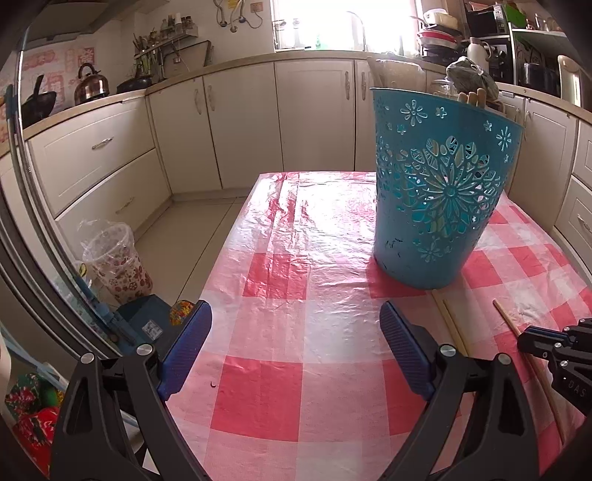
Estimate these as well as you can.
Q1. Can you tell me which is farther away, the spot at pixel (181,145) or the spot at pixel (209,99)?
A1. spot at pixel (181,145)

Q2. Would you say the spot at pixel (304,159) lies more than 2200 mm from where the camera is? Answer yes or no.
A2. no

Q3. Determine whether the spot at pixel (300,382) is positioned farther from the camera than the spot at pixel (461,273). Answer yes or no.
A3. no

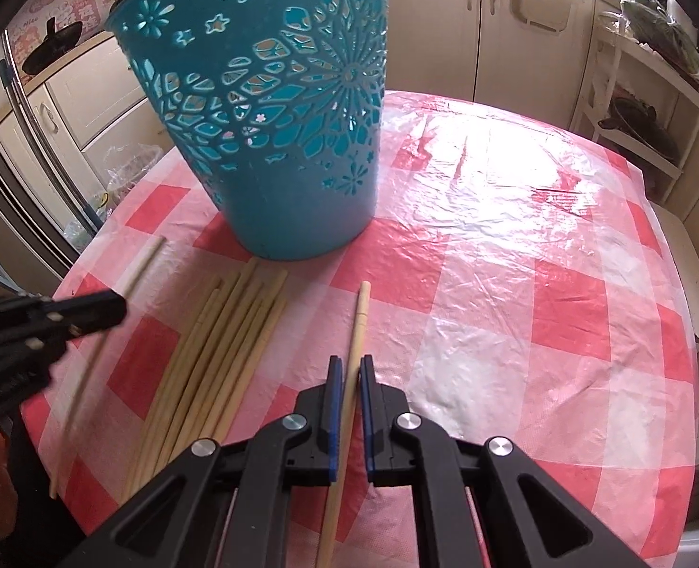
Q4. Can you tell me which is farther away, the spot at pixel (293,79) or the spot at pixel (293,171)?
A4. spot at pixel (293,171)

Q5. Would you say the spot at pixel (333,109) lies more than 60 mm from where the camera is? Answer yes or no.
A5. yes

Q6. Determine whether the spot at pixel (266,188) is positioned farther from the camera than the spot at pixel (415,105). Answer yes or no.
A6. no

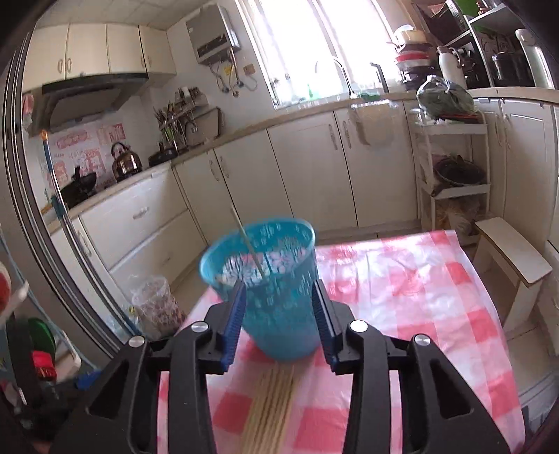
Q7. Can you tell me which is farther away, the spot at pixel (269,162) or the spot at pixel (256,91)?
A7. spot at pixel (256,91)

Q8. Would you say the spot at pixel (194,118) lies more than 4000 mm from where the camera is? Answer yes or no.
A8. no

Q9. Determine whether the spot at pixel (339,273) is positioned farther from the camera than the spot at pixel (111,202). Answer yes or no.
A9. no

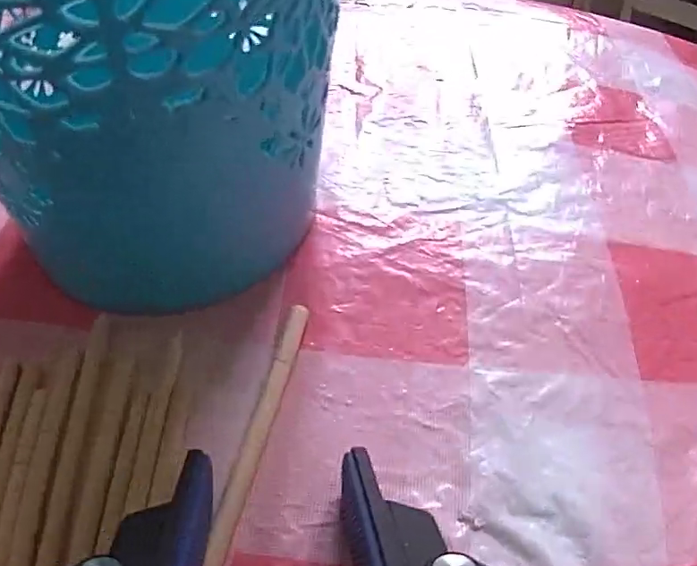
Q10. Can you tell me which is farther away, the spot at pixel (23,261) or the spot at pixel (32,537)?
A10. spot at pixel (23,261)

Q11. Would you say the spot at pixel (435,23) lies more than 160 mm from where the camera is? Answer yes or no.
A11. yes

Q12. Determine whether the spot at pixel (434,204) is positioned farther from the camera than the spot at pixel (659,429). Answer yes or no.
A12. yes

